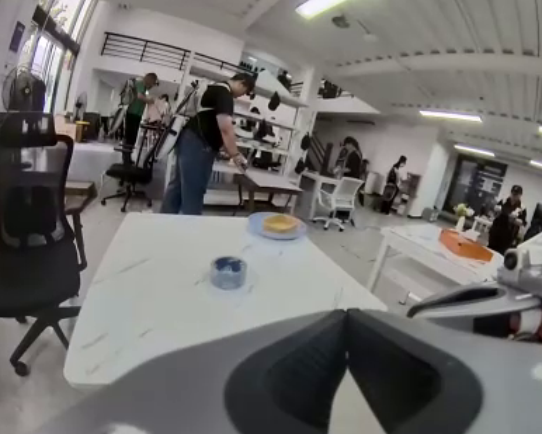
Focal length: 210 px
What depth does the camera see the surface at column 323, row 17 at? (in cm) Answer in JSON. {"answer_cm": 208.0}
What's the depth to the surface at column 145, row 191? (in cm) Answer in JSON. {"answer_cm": 308.2}
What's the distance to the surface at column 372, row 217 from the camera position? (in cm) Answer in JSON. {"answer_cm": 438.1}
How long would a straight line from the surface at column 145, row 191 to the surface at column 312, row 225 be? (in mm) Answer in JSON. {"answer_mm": 2544}
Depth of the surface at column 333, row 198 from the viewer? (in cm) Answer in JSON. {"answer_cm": 298.6}
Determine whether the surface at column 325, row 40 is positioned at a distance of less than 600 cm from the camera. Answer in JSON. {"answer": true}
